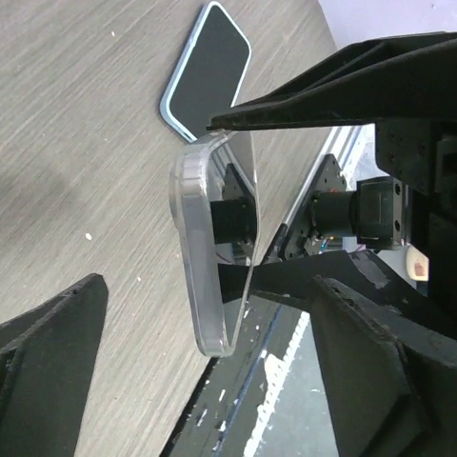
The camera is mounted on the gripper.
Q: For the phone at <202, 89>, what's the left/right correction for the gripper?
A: Left 1.5 cm.
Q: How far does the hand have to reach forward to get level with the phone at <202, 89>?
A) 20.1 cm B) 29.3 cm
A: B)
